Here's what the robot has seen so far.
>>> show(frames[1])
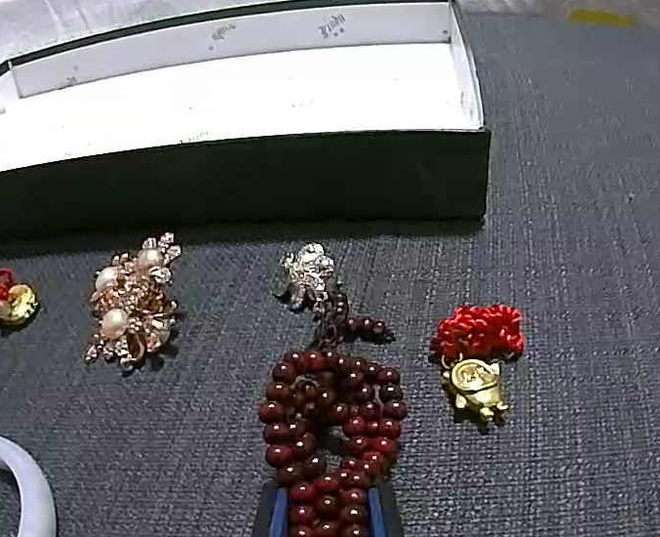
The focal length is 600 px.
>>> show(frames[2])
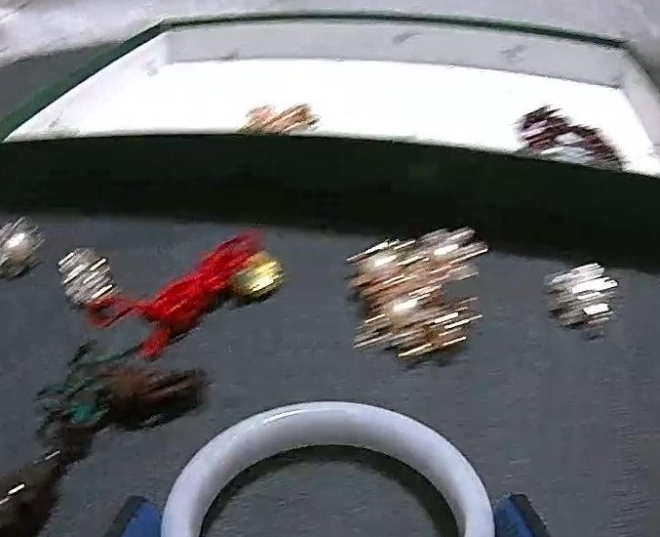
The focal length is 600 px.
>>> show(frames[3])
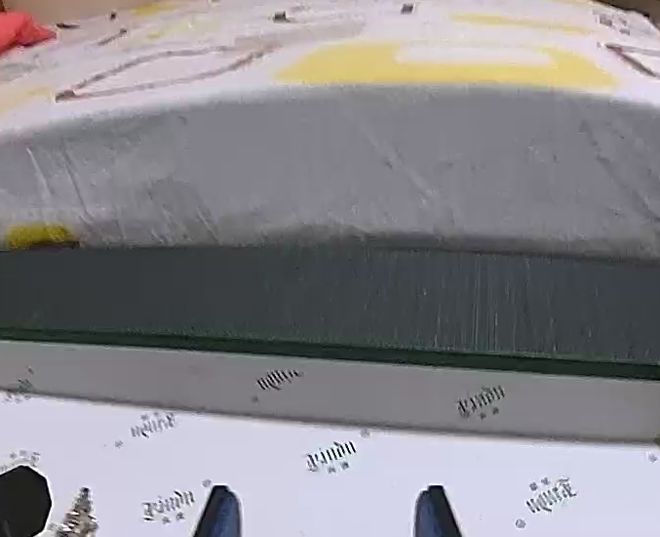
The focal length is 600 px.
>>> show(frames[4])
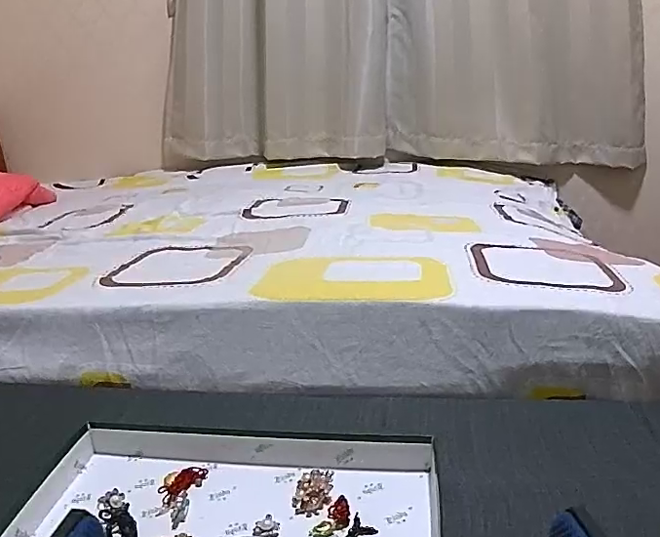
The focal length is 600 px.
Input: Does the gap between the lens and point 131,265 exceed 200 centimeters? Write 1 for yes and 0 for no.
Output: 0
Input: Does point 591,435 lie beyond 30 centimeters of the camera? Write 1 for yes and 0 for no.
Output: 1
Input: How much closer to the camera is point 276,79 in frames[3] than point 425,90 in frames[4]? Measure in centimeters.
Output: 147.8 centimeters
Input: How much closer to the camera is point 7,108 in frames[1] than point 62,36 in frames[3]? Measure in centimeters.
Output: 101.4 centimeters
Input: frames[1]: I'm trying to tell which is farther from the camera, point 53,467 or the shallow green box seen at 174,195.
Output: the shallow green box seen at 174,195
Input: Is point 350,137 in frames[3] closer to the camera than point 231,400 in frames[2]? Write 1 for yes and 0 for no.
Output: 0
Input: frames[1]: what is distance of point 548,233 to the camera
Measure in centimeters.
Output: 20.1 centimeters
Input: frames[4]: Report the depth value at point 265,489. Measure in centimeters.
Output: 47.6 centimeters
